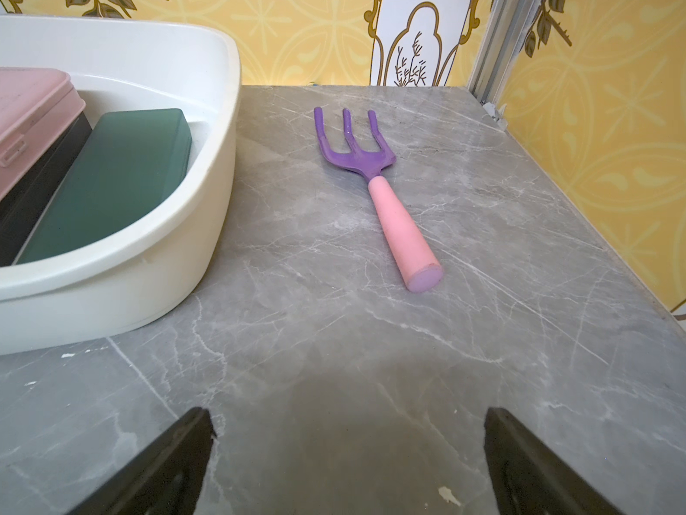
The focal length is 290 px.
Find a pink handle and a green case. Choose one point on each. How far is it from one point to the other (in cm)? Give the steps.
Pink handle: at (419, 267), depth ~ 19.0 cm
Green case: at (127, 169), depth ~ 21.9 cm
Gap across the image ~ 22.1 cm
Depth gap = 21.9 - 19.0 = 2.9 cm
Straight-line distance = sqrt(gap across the image**2 + depth gap**2) = sqrt(22.1**2 + 2.9**2) = 22.3 cm
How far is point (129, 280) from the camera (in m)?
0.132
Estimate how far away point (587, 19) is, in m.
0.319
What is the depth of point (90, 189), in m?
0.202
